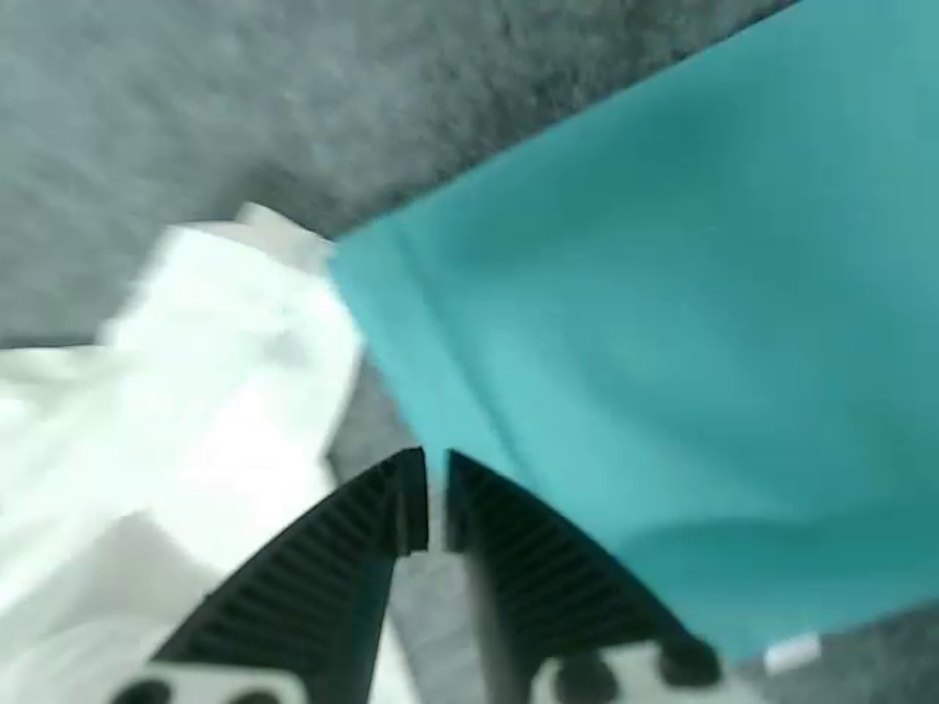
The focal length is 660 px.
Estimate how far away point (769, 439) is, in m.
0.179
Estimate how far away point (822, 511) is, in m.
0.179
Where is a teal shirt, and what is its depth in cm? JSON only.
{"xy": [660, 324], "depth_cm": 17.8}
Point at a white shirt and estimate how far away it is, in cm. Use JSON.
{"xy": [192, 382], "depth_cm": 16.2}
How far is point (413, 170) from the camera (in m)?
0.182
